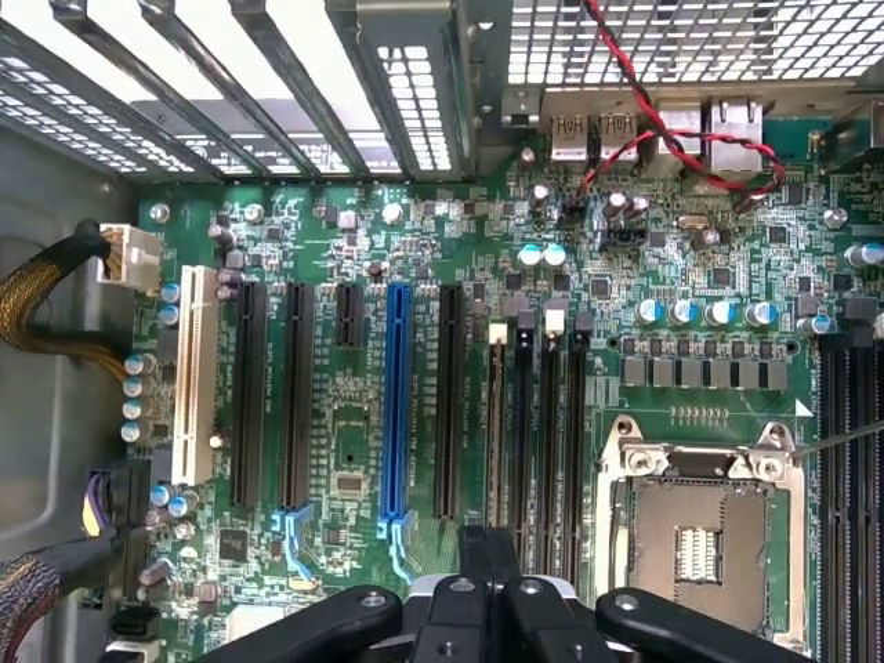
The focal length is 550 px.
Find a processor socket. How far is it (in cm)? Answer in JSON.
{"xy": [699, 532], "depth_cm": 20.6}
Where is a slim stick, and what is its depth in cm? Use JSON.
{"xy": [496, 415], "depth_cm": 19.3}
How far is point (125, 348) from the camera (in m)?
0.23
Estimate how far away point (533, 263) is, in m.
0.21
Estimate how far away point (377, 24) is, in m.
0.12
